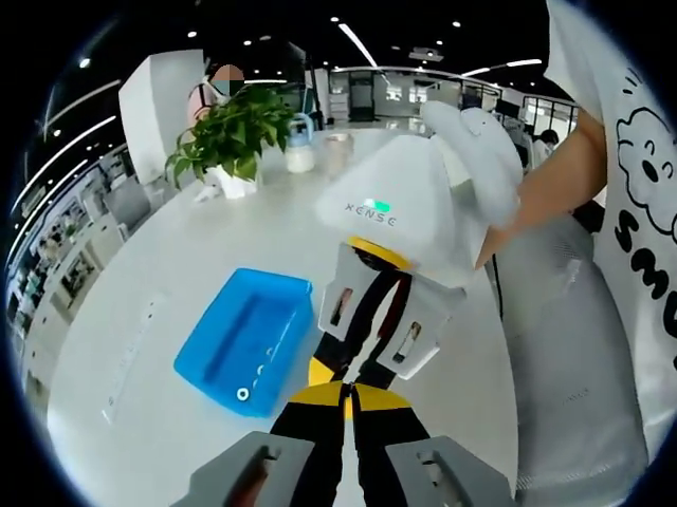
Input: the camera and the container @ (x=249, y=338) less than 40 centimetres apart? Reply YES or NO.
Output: YES
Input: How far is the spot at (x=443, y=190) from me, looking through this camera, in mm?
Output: 67 millimetres
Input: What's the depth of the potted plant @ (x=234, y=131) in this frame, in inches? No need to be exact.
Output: 16 inches
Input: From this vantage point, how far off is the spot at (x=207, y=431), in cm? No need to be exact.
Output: 18 centimetres
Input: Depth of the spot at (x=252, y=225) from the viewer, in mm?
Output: 473 millimetres
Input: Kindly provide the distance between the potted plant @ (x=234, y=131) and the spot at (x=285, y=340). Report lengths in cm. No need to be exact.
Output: 51 centimetres
